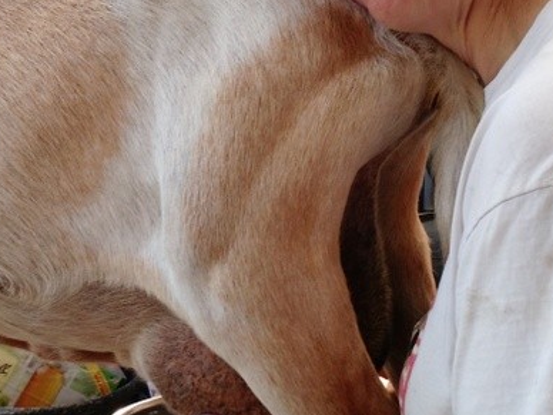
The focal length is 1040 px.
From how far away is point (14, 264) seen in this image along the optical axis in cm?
192

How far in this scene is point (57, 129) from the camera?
1.77 m

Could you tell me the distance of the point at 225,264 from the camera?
1673 millimetres

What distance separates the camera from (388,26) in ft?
5.06

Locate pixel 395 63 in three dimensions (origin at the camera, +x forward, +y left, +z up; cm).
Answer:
(164, -18, 22)

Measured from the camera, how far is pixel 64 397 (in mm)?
3556

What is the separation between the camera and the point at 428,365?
4.71ft

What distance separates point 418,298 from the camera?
6.99ft

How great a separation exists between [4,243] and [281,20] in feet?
2.23

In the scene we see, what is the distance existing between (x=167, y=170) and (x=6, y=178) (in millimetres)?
341

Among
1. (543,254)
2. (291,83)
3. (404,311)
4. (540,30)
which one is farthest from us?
(404,311)

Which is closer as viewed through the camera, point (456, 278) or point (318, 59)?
point (456, 278)

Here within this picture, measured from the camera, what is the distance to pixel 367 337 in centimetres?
205

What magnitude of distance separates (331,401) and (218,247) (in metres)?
0.31

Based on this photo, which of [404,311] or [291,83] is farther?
[404,311]

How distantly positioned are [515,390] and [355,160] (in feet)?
1.99

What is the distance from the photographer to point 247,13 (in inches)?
64.6

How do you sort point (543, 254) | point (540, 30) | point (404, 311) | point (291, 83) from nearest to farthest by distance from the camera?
point (543, 254) < point (540, 30) < point (291, 83) < point (404, 311)

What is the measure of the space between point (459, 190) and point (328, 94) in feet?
1.18

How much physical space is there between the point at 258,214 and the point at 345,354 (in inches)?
11.0

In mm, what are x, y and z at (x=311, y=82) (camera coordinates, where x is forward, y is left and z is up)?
(1627, -53, 195)

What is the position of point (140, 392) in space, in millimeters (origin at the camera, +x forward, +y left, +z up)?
(3795, 494, -669)

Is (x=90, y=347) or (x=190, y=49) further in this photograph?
(x=90, y=347)
